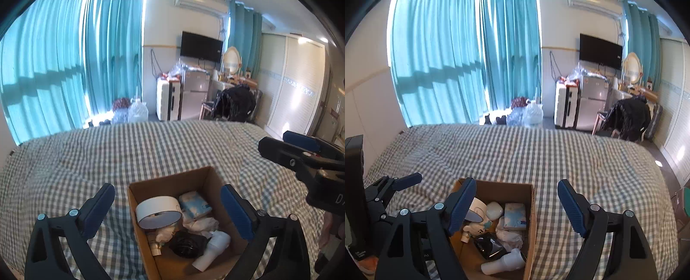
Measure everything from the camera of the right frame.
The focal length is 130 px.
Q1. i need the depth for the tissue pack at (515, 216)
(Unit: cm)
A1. 28.4 centimetres

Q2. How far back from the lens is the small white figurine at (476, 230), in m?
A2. 0.255 metres

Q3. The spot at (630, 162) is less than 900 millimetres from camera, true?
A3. yes

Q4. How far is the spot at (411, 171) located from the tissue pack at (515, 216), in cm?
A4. 40.3 centimetres

